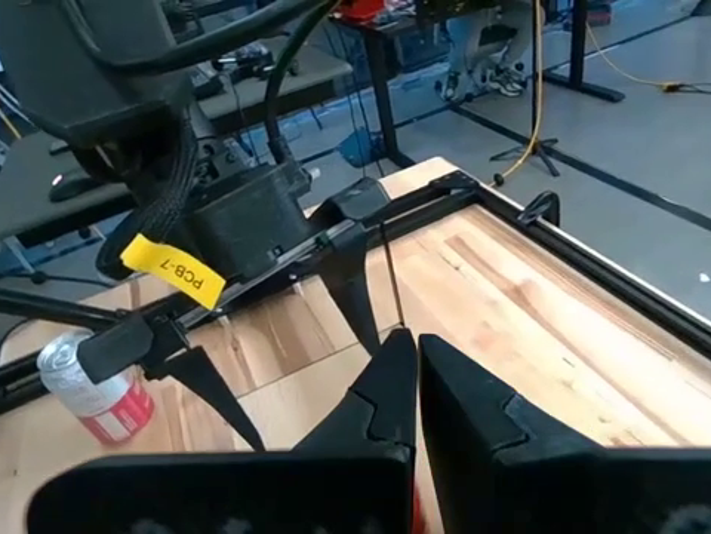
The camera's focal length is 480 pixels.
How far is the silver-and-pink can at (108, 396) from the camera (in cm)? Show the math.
Physical size ≈ 12.5 cm
Edges: (53, 341), (139, 427)
Size in the image = sqrt((139 - 53)^2 + (427 - 341)^2) = 122 px
Distance from the camera = focal length * physical size / size in the image = 480 * 12.5 / 122 = 49.2 cm
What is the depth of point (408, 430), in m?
0.064
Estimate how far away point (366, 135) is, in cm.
309.5
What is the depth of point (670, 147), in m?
2.481
